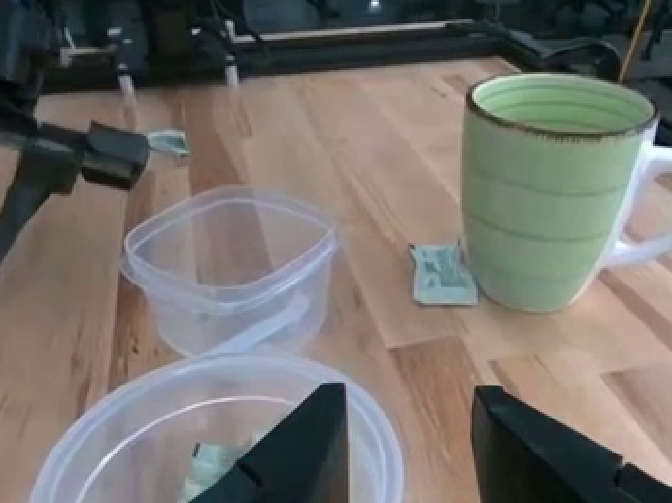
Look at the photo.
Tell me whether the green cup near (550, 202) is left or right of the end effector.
Easy: right.
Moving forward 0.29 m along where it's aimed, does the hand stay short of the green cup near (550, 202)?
No
